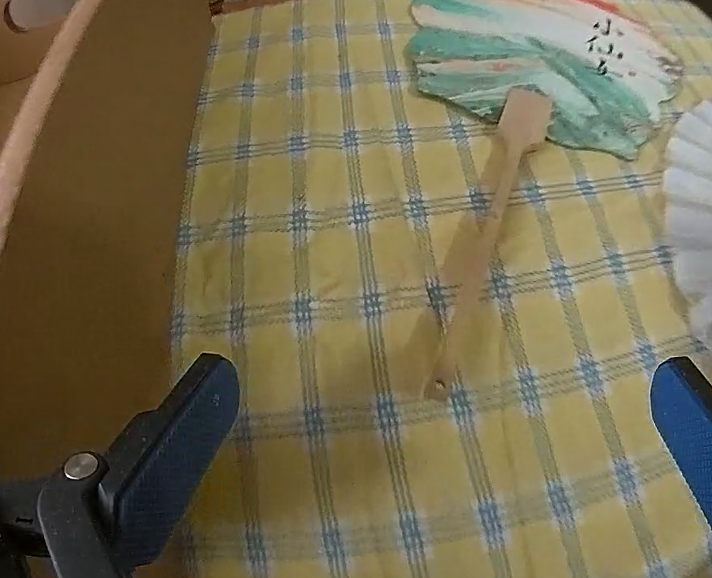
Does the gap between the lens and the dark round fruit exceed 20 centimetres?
Not in the image.
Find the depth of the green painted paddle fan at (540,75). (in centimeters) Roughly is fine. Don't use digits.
Twenty-seven centimetres.
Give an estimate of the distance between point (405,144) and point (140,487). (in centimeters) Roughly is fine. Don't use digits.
Twenty-two centimetres.
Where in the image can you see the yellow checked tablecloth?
(367,197)
